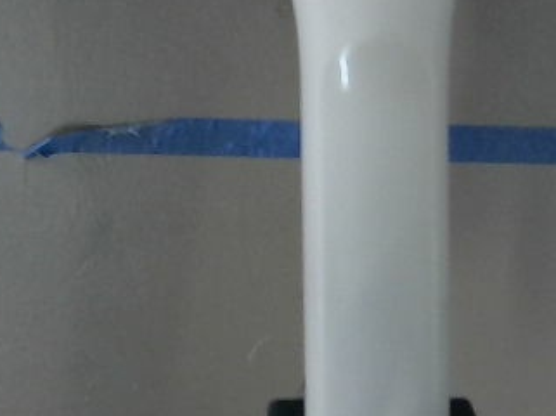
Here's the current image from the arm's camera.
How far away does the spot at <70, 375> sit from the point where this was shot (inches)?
9.0 inches.
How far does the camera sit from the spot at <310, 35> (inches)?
4.9 inches.
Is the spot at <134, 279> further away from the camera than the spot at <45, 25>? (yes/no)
Yes.
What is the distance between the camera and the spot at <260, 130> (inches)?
7.6 inches.
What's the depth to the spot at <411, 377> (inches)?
5.1 inches.
